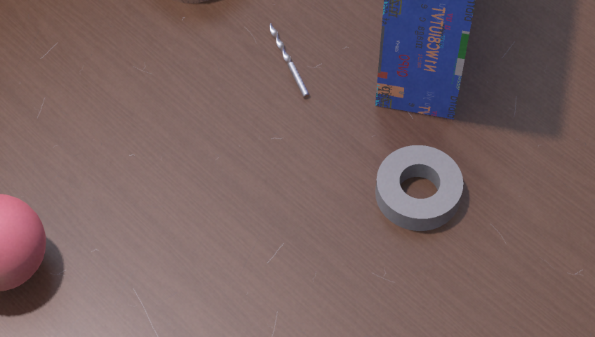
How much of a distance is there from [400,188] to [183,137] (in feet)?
0.61

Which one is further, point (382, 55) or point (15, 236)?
point (382, 55)

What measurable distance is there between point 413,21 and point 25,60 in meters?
0.35

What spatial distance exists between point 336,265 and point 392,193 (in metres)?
0.07

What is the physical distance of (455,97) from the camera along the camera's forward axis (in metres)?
0.96

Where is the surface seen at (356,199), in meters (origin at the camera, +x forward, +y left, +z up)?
(0.945, -0.046, -0.025)

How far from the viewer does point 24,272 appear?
2.847ft

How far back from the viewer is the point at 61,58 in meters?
1.02

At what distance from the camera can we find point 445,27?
889 mm

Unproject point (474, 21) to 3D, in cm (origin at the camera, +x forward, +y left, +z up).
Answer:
(104.1, -15.5, 12.9)

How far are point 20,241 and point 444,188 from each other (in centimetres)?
32.4

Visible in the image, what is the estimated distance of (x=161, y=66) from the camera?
1.02 metres

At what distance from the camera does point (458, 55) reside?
91.3 cm

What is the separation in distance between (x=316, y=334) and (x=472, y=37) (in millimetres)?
311

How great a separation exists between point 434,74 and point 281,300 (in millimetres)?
215

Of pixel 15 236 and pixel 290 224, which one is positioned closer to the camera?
pixel 15 236

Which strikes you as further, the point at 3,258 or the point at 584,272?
the point at 584,272

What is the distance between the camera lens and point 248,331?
885 mm

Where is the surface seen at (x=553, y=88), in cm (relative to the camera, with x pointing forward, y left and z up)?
(100.2, -21.6, 6.8)

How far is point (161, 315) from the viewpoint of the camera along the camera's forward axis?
2.926 feet

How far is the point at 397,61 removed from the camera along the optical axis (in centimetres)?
93.6
